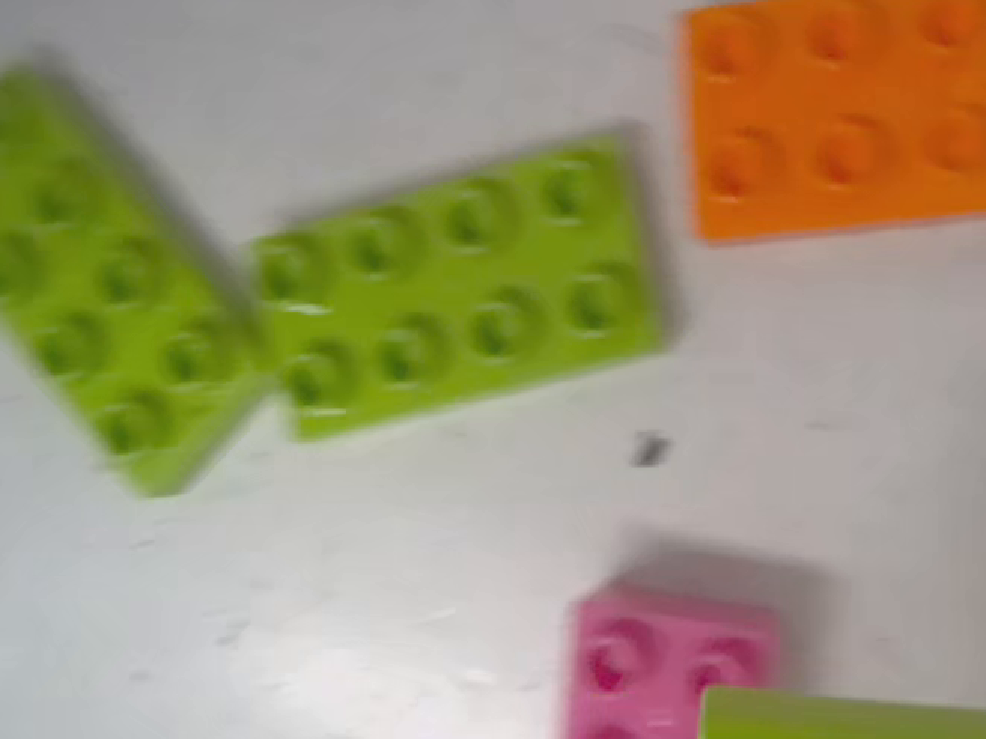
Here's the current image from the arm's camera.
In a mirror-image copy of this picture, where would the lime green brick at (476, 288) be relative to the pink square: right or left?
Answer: right
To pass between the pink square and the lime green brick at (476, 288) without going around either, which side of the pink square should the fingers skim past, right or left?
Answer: left
